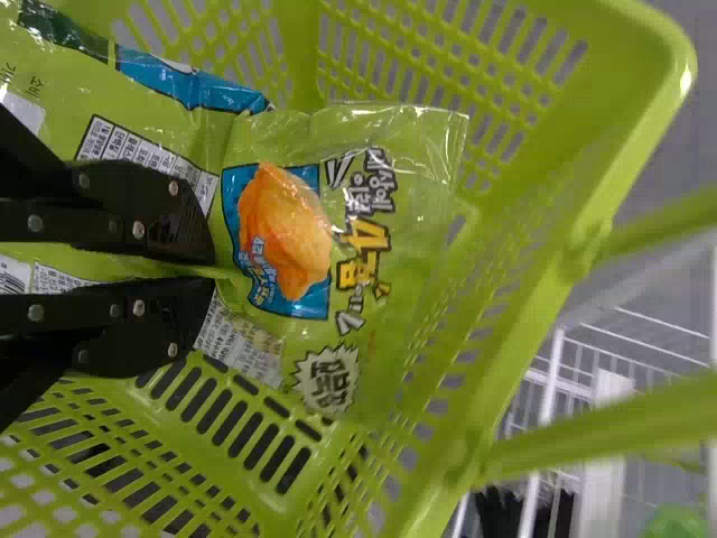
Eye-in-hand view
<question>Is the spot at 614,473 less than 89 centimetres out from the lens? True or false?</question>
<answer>True</answer>
